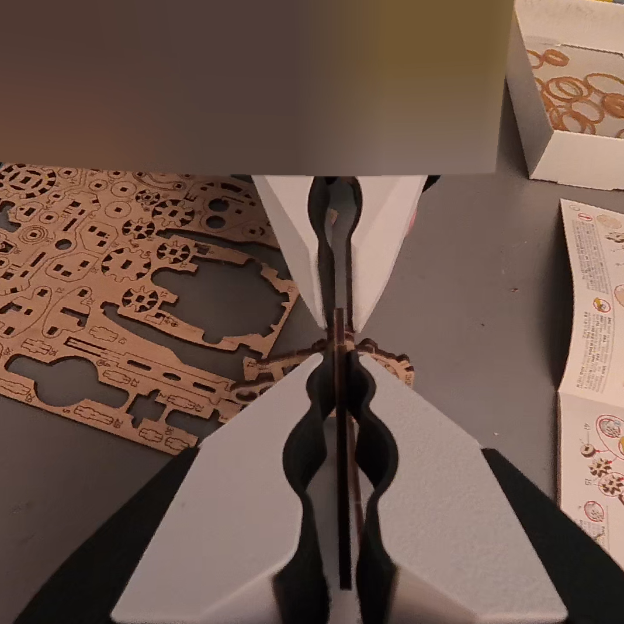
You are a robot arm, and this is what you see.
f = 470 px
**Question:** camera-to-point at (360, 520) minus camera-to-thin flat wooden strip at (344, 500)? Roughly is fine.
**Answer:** About 38 mm.

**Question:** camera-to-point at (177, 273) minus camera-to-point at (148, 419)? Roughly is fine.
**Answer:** About 51 mm.

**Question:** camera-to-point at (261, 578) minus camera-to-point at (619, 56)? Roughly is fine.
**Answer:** About -364 mm.

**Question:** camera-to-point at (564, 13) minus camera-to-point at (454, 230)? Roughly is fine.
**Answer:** About 130 mm.

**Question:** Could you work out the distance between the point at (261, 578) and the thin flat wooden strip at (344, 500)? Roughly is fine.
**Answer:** About 75 mm.

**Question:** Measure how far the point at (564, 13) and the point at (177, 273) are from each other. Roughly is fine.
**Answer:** About 383 mm.

